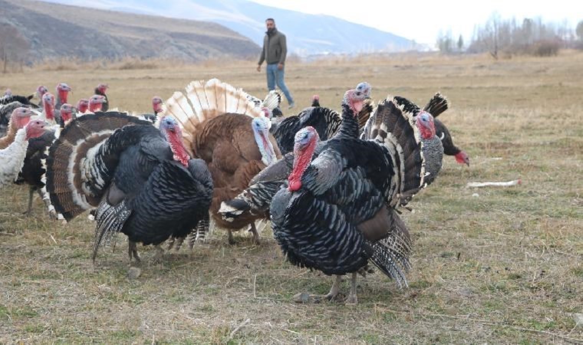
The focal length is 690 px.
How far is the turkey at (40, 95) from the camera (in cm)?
1128.1
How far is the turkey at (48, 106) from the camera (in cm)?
826.6
